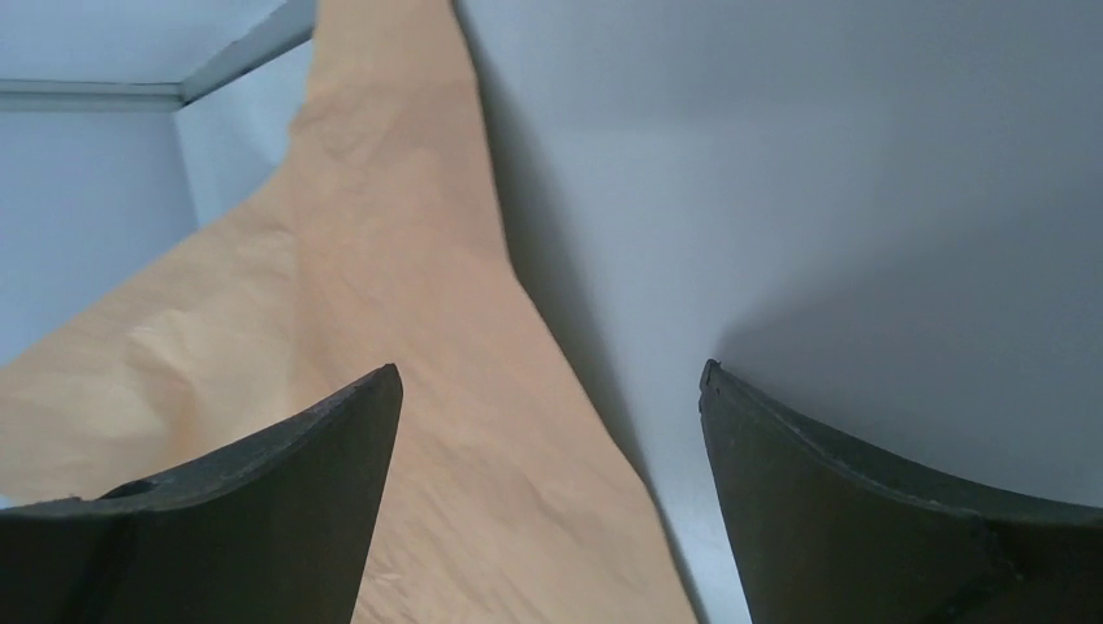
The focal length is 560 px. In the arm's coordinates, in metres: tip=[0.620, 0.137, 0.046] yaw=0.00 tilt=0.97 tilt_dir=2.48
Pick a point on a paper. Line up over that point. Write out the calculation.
Paper: at (380, 169)
Going straight down, the gripper lands at: (625, 346)
Error right in the picture ≈ -0.120 m
Error up in the picture ≈ 0.043 m
Picture right, in the arm's axes = (cos(yaw), sin(yaw)) = (cos(0.00), sin(0.00)) = (1.000, 0.000)
Picture up, in the arm's axes = (-sin(yaw), cos(yaw)) = (0.000, 1.000)
Move = error right × picture right + error up × picture up = -0.120 × (1.000, 0.000) + 0.043 × (0.000, 1.000) = (-0.120, 0.043) m
Target = tip + move = (0.620, 0.137) + (-0.120, 0.043) = (0.500, 0.180) m
Distance to move = √((-0.120)² + 0.043²) = 0.127 m
Already lined up (within 0.02 m)? 0.127 ≥ 0.02, so no
